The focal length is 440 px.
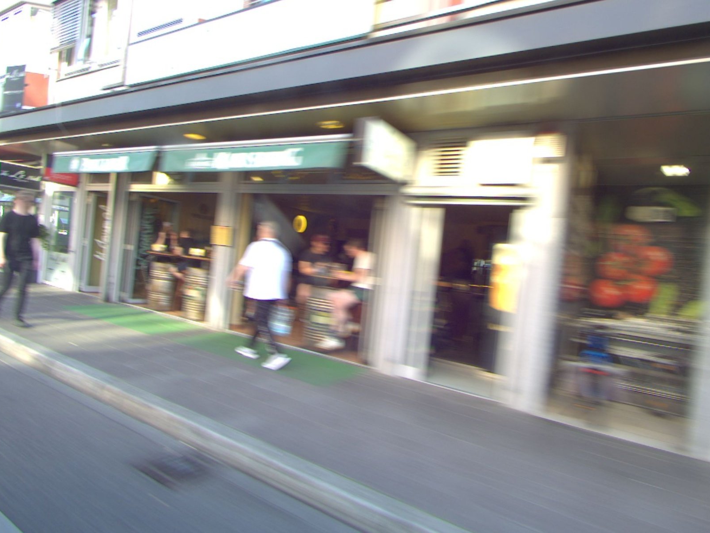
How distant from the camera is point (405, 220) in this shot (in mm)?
5483

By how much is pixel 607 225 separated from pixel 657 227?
0.67 metres

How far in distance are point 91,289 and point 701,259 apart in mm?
11778

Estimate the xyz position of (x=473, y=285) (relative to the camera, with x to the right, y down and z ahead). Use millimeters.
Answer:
(2582, 408, 9389)

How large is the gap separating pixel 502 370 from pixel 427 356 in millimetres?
1157

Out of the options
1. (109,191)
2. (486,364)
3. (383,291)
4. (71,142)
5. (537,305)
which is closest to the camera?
(537,305)

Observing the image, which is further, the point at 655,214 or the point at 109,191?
the point at 109,191

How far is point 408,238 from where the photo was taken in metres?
5.42

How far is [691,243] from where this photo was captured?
621cm

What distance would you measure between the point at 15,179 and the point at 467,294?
34.4 feet

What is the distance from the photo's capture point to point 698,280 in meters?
6.13

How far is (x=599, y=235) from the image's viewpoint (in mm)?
6872

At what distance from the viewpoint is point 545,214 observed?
14.9 ft

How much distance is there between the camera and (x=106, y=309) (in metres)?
8.46

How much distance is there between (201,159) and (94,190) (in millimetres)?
5581

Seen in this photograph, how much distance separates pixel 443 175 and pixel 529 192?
1.13 m

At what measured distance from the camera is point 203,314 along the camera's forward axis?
7.95 m

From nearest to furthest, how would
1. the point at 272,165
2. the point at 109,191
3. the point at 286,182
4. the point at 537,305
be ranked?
the point at 537,305
the point at 272,165
the point at 286,182
the point at 109,191

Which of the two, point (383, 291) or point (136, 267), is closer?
point (383, 291)

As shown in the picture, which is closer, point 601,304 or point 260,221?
point 601,304

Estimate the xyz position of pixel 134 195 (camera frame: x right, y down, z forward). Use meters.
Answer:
(-4.45, -1.38, 9.10)

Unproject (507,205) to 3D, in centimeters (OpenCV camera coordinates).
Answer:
(166, -63, 469)

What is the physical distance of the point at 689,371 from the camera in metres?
4.62
